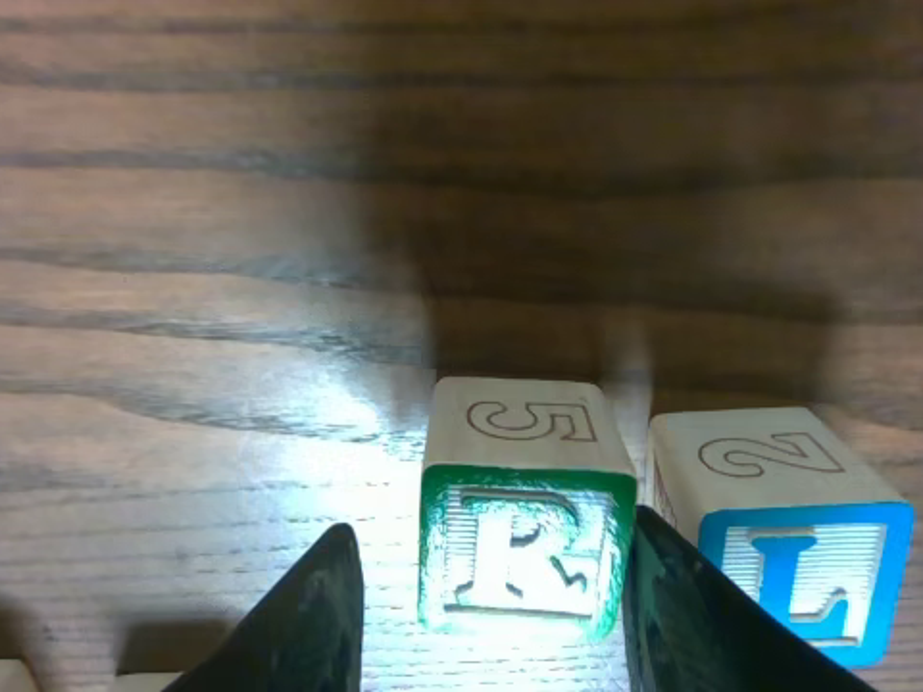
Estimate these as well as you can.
> Compute the up-down displacement of the block at <762, 489> from the gripper's pointing axis in the gripper frame.
up by 1.4 centimeters
